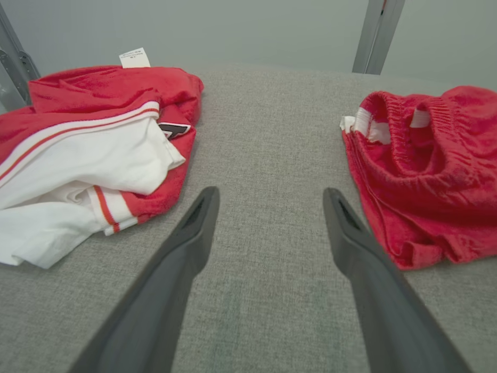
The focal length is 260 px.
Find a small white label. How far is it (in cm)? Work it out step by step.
Position in the image: (133, 58)
Edge pixels: (122, 65), (146, 56)
Span in pixels = √((146 − 122)² + (65 − 56)²) = 26 px
Physical span ≈ 2.5 cm
Depth = focal length × physical span / span in pixels = 260 × 2.5 / 26 = 25.0 cm
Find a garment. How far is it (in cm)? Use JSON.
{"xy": [477, 181], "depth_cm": 13.2}
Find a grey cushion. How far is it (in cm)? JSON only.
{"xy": [13, 318], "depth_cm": 13.3}
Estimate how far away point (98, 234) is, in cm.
16.6
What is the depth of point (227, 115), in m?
0.259
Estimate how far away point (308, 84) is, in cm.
31.7
